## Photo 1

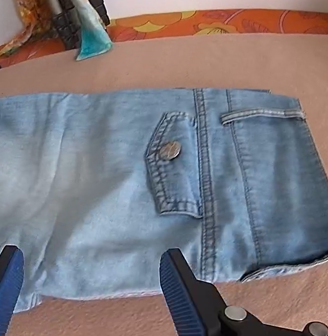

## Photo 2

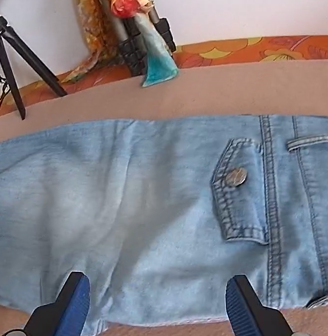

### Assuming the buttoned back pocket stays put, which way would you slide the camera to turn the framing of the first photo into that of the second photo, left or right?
left

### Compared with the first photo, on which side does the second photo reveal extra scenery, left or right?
left

